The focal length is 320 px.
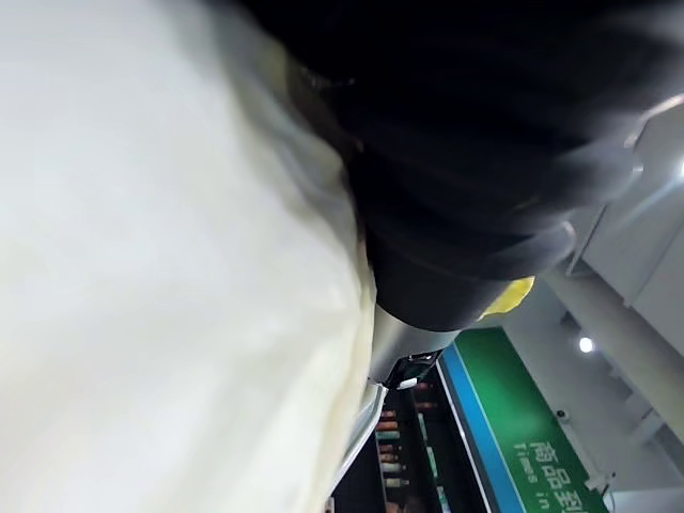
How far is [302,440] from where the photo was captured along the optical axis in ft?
0.299

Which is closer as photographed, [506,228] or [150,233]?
[506,228]

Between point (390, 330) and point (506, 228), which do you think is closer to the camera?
point (506, 228)

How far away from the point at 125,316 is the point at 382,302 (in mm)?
65

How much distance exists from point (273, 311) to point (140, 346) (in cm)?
3.5

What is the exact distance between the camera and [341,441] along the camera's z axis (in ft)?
0.256

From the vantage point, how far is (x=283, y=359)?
88mm

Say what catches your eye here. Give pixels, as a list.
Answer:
- green sign (497, 422)

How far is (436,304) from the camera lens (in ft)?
0.259

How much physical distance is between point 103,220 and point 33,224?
0.014 metres

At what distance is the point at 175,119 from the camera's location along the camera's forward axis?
55mm

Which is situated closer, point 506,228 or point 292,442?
point 506,228

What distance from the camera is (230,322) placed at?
0.093m

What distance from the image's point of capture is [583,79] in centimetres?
4.7

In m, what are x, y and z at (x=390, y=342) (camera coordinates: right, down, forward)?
(0.012, 0.022, 0.094)

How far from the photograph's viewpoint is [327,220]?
7.4cm

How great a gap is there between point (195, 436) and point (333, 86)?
3.13 inches

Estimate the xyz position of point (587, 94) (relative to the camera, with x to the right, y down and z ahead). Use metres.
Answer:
(0.049, -0.035, 0.066)
